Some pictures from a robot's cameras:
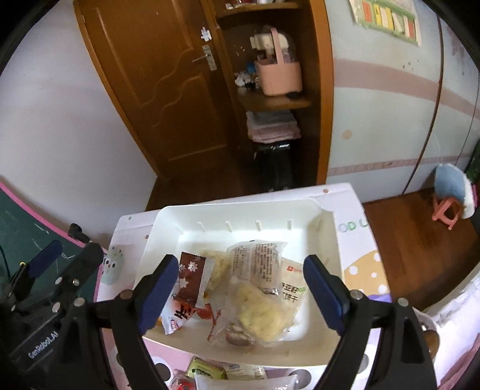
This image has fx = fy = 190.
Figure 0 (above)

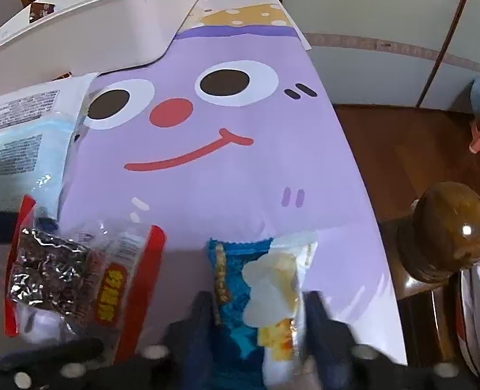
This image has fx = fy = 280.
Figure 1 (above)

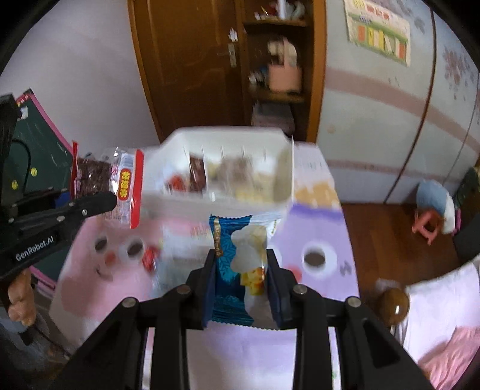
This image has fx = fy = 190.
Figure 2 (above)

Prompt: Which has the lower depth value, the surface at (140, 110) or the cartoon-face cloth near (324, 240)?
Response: cartoon-face cloth near (324, 240)

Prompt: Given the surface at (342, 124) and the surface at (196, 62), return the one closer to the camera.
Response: surface at (342, 124)

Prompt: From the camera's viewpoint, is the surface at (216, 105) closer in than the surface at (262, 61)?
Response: no

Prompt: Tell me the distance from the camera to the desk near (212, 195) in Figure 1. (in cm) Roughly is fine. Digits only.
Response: 16

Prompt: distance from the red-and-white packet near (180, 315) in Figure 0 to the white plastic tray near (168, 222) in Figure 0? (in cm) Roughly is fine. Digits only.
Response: 19

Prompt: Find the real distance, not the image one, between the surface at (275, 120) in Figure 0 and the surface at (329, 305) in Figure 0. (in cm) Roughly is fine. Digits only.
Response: 105

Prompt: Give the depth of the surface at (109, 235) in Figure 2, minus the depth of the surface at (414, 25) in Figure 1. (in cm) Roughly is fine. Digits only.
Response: -44

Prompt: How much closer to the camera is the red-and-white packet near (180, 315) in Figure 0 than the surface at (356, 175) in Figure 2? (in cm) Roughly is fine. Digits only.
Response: 78

